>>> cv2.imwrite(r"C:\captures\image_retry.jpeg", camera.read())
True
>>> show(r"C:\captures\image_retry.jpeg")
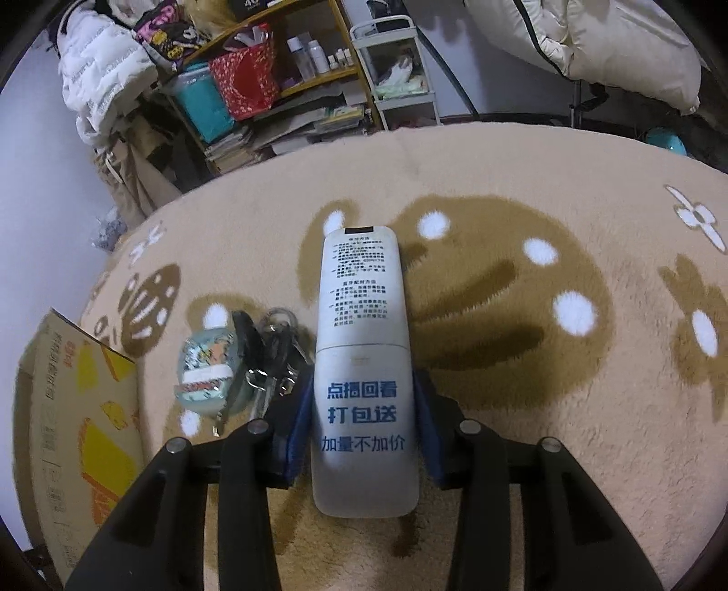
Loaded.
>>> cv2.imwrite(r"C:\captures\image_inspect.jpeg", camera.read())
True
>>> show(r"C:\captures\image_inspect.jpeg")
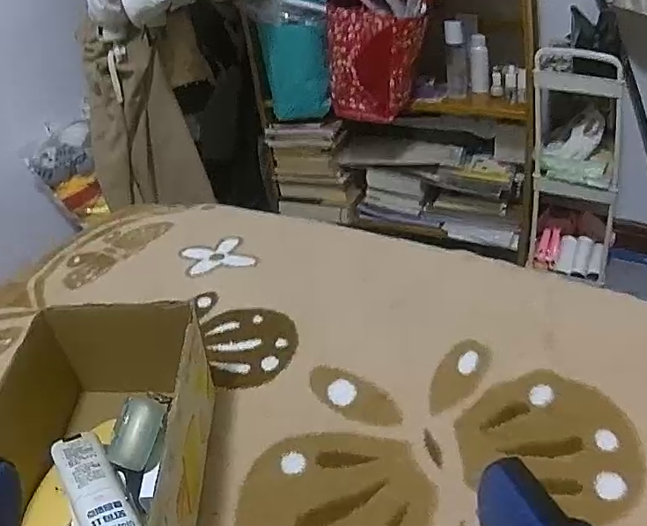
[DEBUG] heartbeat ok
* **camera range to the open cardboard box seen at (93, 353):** 17.2 inches.
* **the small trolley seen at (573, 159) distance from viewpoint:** 41.6 inches.
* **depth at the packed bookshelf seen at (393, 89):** 43.2 inches.
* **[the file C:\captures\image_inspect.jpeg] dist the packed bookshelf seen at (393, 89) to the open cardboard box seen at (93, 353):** 34.2 inches.
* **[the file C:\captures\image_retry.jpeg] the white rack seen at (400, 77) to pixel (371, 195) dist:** 30.0 inches.
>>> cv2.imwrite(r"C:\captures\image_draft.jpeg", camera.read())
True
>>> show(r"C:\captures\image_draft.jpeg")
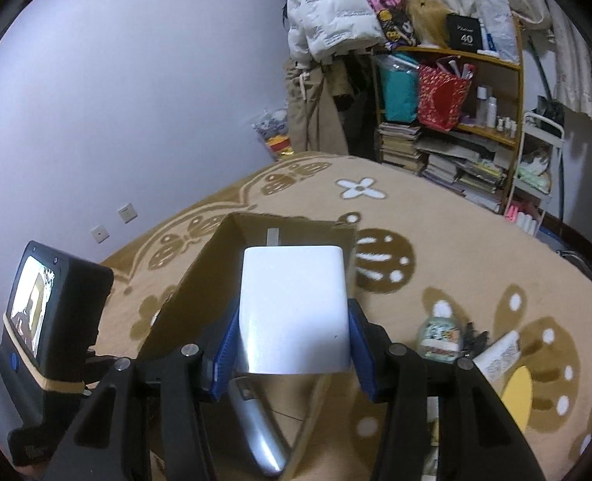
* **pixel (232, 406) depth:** 7.6 inches.
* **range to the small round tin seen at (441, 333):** 7.7 inches.
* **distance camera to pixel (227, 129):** 44.3 inches.
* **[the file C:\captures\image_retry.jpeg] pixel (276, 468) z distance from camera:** 2.5 inches.
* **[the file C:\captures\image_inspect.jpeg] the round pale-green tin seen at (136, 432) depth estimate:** 13.1 inches.
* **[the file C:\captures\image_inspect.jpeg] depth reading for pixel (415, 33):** 40.6 inches.
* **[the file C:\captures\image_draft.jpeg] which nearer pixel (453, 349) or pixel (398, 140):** Pixel (453, 349).
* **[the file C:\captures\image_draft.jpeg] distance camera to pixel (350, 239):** 8.3 inches.
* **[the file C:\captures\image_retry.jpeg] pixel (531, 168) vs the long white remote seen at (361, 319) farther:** Pixel (531, 168).
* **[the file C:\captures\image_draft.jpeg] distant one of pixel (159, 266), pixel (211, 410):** Pixel (159, 266).
